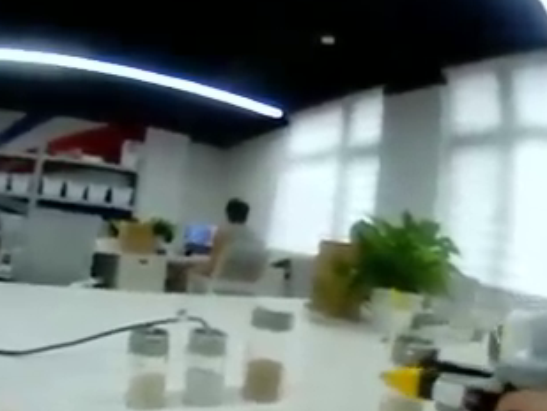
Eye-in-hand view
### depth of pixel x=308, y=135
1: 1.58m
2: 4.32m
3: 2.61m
2: 4.32m

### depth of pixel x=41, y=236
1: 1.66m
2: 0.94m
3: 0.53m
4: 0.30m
1: 1.66m

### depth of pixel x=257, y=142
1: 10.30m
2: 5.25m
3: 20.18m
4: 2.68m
2: 5.25m

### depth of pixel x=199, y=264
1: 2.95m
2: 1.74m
1: 2.95m

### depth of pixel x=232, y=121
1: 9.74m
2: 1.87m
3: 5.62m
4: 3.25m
3: 5.62m

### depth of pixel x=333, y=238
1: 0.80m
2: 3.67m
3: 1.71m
2: 3.67m

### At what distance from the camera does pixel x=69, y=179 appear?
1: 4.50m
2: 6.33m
1: 4.50m

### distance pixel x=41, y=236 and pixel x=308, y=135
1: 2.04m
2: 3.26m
2: 3.26m

